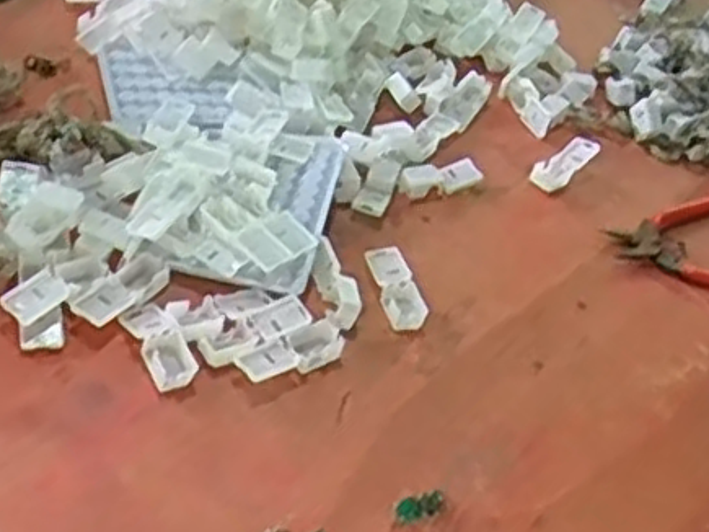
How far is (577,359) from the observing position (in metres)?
0.521

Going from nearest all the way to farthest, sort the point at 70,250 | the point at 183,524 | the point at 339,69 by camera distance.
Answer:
the point at 183,524
the point at 70,250
the point at 339,69

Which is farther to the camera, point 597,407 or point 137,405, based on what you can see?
point 597,407

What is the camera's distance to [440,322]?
1.691 feet

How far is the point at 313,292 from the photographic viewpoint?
519 mm

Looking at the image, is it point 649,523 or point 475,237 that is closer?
point 649,523

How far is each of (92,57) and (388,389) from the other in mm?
312

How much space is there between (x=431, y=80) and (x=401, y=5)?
0.062 meters

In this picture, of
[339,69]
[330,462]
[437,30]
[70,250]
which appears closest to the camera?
[330,462]

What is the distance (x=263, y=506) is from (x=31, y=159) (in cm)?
24.4

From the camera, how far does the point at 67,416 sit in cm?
42.5

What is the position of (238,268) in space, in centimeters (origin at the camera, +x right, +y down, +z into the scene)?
(-5.9, 0.1, 49.7)

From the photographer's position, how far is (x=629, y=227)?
24.19 inches

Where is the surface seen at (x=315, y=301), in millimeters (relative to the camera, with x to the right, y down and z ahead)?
(-21, 18, 516)

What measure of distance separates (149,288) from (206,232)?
0.043 meters

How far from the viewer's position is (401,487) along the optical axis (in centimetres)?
43.5

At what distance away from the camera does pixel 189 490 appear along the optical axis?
0.409 meters

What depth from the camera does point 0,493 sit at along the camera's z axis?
0.389 m

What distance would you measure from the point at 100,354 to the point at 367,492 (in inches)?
5.49

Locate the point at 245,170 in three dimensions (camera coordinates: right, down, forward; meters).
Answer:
(-0.061, -0.054, 0.542)

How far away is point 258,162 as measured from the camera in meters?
0.554

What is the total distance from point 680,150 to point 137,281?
408 mm

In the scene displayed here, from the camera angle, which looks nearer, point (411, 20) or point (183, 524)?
point (183, 524)
